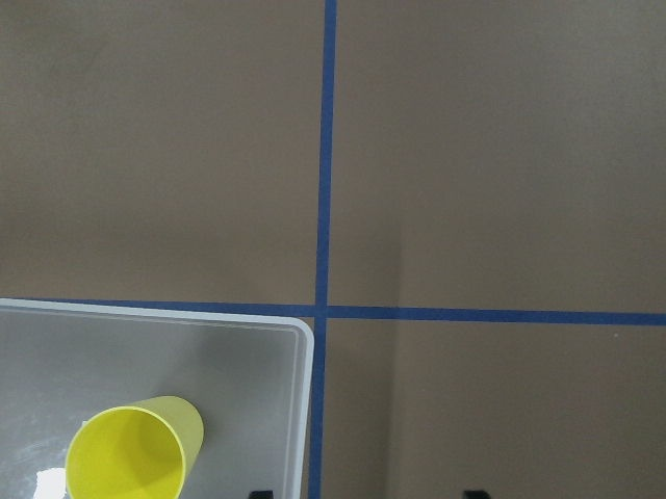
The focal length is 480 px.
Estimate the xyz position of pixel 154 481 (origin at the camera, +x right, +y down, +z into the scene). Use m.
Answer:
(-0.136, 0.174, 0.366)

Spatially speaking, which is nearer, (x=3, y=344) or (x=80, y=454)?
(x=80, y=454)

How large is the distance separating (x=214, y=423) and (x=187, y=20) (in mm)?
337

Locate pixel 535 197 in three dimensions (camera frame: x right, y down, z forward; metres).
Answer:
(0.168, -0.046, 0.403)

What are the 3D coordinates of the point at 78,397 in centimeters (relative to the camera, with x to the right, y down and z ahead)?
(-20.5, 11.7, 38.8)

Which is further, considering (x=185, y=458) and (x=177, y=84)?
(x=177, y=84)

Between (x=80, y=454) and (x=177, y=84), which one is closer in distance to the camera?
(x=80, y=454)

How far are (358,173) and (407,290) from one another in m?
0.105

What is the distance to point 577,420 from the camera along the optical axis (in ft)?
1.280

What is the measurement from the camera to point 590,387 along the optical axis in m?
0.392

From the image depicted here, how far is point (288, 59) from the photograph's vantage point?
16.10 inches

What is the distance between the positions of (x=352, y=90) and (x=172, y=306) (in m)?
0.233

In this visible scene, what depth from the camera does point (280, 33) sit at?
410 mm

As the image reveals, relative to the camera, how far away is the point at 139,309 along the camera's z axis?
39.2cm

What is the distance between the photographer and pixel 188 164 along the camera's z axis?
0.402 metres

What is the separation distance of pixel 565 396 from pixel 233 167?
329 mm

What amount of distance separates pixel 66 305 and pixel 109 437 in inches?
4.54

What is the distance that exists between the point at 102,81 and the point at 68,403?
26.7cm

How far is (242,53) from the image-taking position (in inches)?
16.11

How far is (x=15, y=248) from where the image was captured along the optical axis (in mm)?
396

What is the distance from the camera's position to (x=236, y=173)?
40.2 centimetres
